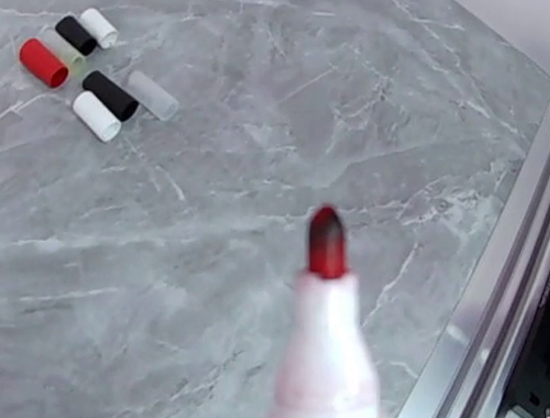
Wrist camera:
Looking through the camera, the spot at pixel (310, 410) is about 2.8 in away.
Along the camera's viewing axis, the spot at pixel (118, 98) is 12.0 in out.
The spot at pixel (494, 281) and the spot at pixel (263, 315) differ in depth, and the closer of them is the spot at pixel (263, 315).
